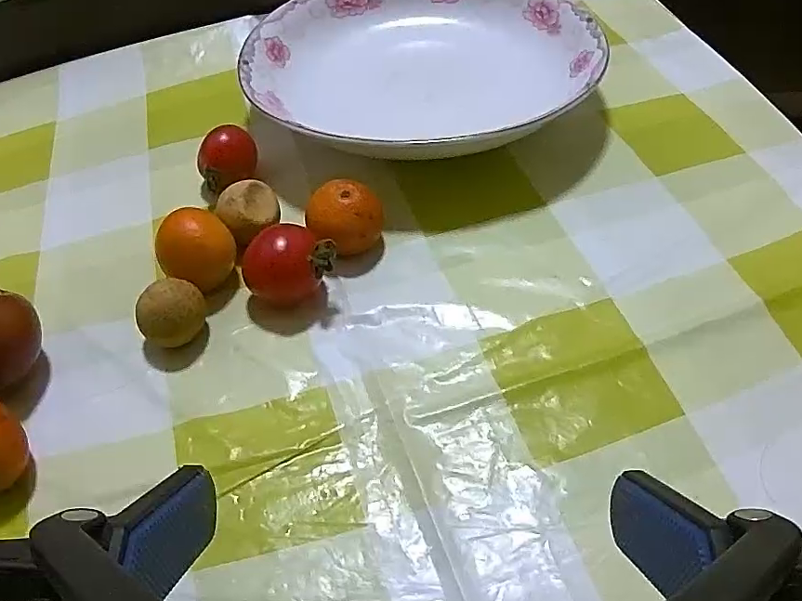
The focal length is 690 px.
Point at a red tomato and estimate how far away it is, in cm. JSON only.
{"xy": [286, 265], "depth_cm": 24.8}
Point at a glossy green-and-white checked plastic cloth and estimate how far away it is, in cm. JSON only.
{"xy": [658, 286], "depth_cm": 25.9}
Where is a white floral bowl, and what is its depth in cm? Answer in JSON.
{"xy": [415, 59], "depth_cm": 36.2}
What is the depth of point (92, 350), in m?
0.248
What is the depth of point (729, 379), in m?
0.229
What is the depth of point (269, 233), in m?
0.252
